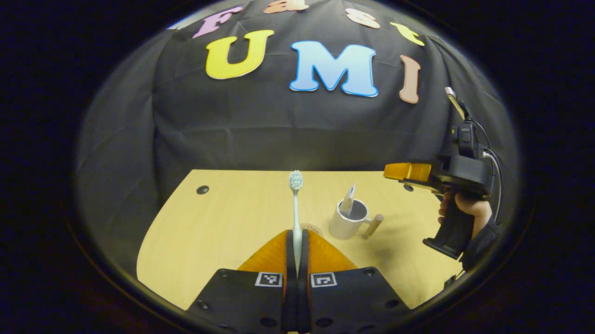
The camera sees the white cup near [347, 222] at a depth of 0.332 meters.
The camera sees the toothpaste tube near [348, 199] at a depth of 0.337 meters.
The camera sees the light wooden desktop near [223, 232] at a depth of 0.375 meters.
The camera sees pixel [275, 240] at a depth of 0.115 meters.
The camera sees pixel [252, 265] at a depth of 0.075 meters.
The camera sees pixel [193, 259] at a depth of 0.265 meters.
